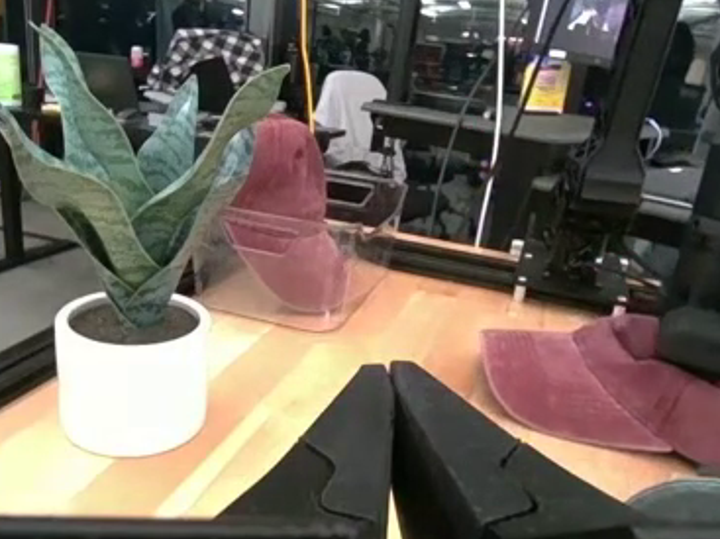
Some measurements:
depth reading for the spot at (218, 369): 49.5 cm
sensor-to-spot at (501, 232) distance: 116.3 cm
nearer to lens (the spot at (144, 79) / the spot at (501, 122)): the spot at (501, 122)
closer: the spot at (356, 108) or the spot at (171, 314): the spot at (171, 314)
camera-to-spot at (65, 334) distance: 36.7 cm
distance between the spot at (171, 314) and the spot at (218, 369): 8.7 cm
